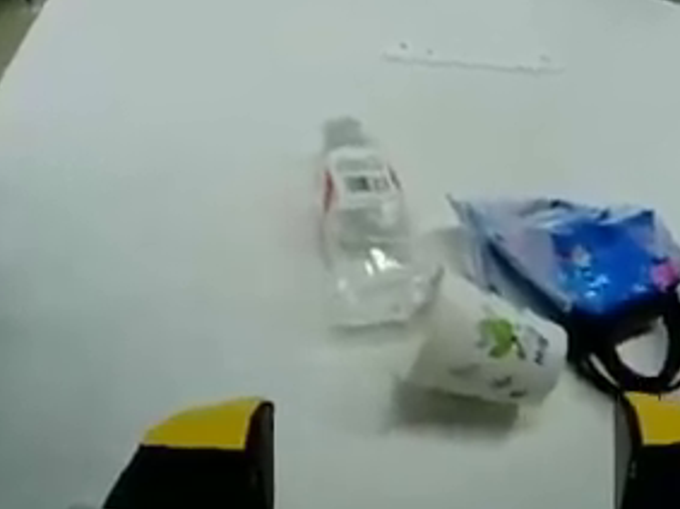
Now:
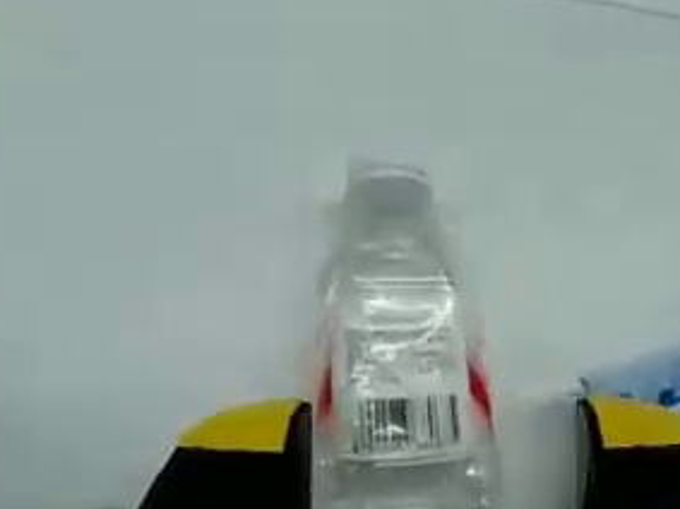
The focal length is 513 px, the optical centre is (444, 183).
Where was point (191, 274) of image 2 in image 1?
[251, 190]
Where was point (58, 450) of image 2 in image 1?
[175, 276]
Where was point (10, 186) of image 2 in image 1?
[125, 160]
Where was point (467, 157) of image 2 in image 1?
[388, 139]
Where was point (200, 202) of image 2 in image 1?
[250, 161]
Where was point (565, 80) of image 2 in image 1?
[440, 104]
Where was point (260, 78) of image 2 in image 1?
[270, 109]
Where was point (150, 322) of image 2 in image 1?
[231, 211]
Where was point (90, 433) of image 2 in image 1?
[197, 264]
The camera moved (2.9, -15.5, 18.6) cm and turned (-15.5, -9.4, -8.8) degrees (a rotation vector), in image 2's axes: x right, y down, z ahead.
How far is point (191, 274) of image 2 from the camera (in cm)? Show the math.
Match in image 1: (251, 190)
Lens distortion: too large to triangulate
Depth ~ 19.5 cm
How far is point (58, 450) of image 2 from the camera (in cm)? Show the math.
Match in image 1: (175, 276)
Lens distortion: too large to triangulate
Depth ~ 14.0 cm
